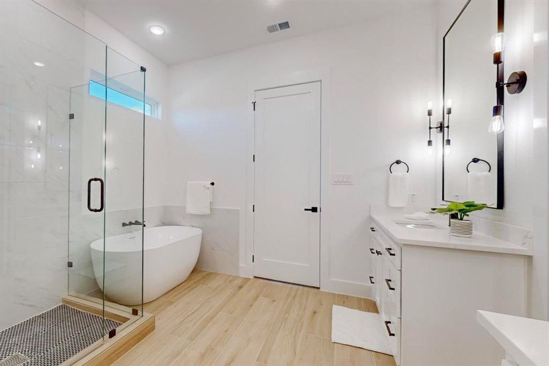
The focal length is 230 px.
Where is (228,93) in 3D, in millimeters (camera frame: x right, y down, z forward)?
(-587, -1147, 2898)

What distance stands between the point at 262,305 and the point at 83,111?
251 centimetres

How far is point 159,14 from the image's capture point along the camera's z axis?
7.48ft

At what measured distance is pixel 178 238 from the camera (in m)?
2.89

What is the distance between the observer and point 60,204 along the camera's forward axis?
202 cm

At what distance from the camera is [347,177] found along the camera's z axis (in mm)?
2393

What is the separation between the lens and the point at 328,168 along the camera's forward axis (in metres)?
2.45

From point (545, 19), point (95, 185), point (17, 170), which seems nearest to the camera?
point (545, 19)

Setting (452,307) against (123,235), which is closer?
(452,307)

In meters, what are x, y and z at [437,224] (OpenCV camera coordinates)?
(1.39, 0.35, 1.91)

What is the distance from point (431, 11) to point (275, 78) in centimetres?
162

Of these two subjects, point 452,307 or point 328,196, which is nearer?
point 452,307

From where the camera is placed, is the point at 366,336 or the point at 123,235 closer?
the point at 366,336

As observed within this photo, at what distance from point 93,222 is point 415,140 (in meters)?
3.23

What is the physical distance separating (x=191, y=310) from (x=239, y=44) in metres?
2.95

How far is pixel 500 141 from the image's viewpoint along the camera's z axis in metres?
1.34

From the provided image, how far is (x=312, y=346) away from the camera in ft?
5.32

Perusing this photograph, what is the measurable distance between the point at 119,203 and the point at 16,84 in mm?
1201

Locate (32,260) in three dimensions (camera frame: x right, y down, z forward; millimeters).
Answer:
(-1977, 635, 1843)

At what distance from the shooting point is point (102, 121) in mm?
2180

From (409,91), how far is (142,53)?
3.14 m

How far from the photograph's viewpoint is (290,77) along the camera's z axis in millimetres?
2602

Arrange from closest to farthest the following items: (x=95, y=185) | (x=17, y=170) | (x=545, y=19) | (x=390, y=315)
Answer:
(x=545, y=19), (x=390, y=315), (x=17, y=170), (x=95, y=185)
